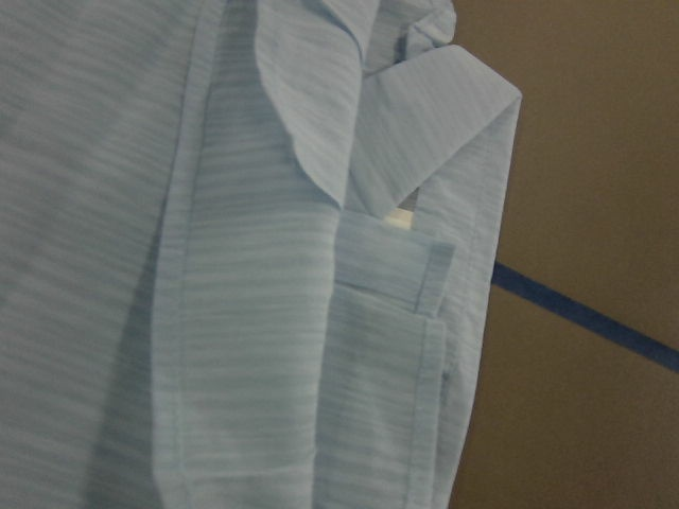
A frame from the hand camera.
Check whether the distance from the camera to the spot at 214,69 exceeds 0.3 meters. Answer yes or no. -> No.
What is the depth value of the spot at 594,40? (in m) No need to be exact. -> 0.27
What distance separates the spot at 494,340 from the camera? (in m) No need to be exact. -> 0.20
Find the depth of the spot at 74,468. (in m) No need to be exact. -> 0.14
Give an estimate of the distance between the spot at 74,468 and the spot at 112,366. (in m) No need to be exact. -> 0.03
